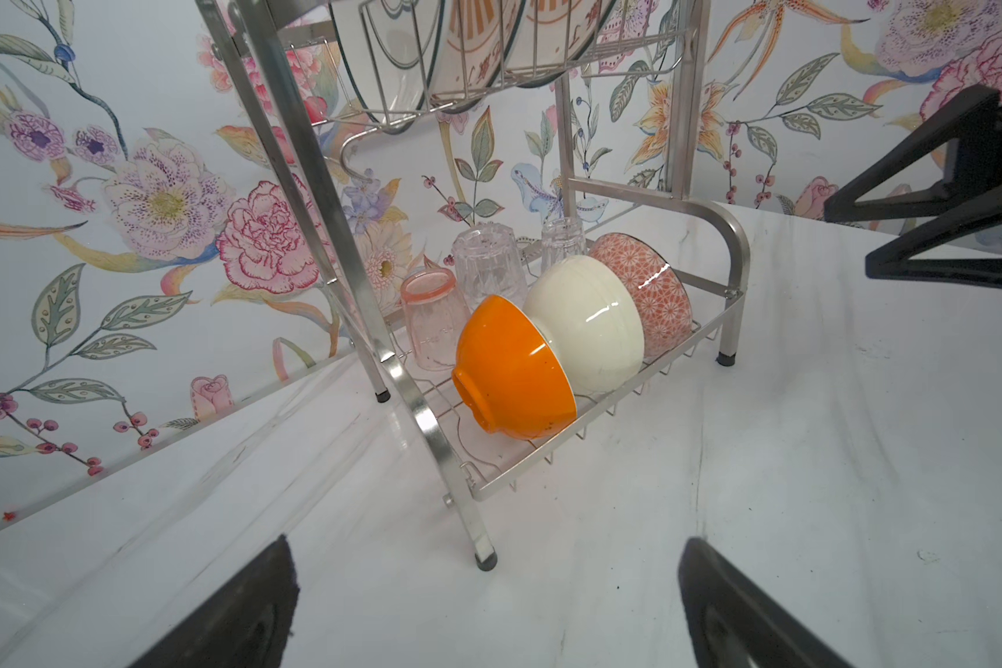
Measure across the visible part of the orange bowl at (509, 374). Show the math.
True size ~ 9.8 cm
Edge pixels: (469, 319), (547, 436)
Apparent size = sqrt((547 - 469)**2 + (436 - 319)**2) = 141 px
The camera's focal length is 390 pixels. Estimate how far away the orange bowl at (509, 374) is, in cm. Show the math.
Depth = focal length * true size / apparent size = 390 * 9.8 / 141 = 27.1 cm
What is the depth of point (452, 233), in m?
0.644
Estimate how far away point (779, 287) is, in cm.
49.5
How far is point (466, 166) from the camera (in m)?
0.617
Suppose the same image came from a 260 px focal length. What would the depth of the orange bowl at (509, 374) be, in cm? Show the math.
Depth = focal length * true size / apparent size = 260 * 9.8 / 141 = 18.1 cm
